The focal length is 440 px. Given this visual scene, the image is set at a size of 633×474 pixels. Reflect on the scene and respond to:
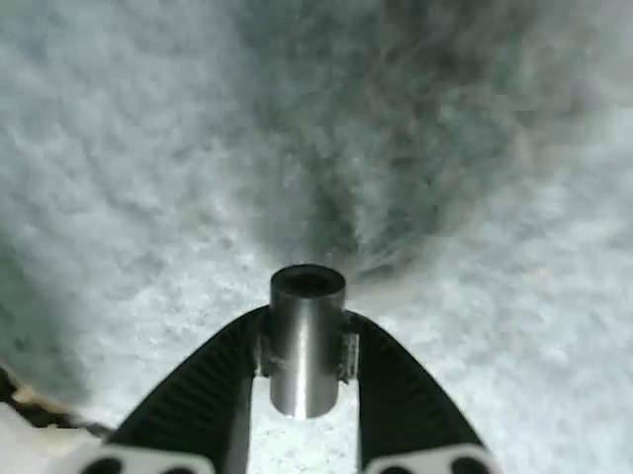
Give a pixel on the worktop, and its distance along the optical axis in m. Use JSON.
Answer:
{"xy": [475, 148], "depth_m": 0.110}

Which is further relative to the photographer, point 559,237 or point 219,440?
point 559,237

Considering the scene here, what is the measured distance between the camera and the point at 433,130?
0.109 meters

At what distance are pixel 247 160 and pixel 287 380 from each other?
0.192 ft

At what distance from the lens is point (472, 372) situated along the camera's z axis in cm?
14.4

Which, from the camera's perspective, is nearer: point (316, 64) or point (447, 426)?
point (447, 426)

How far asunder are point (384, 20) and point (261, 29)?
2.8cm

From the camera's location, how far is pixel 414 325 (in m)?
0.138

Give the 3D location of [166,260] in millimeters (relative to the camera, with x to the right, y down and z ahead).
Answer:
(-51, 7, 142)

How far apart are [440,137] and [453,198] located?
0.056 feet

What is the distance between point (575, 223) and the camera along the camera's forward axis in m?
0.115

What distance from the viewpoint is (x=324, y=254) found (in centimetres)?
13.1

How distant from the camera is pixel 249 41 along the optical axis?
0.346 ft

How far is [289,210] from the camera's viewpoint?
0.414 feet

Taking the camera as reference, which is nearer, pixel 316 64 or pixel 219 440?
pixel 219 440

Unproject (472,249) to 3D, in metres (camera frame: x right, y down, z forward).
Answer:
(0.040, 0.003, 0.123)

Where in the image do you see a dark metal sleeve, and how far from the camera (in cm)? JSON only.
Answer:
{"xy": [308, 301], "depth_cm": 9.9}

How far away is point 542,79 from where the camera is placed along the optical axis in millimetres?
100

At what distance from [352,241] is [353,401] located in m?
0.066
